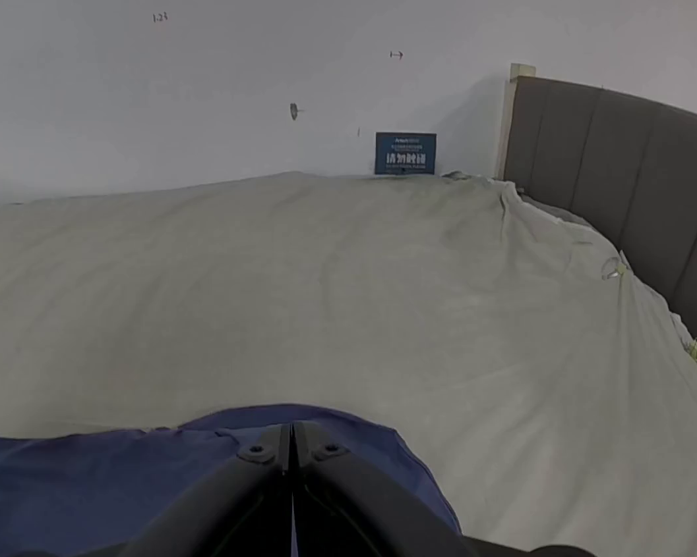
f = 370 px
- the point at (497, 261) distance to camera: 568 mm
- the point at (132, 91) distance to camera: 799 mm
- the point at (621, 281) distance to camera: 496 mm
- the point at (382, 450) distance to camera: 289 mm
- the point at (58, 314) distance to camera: 405 mm
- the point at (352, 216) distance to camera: 712 mm
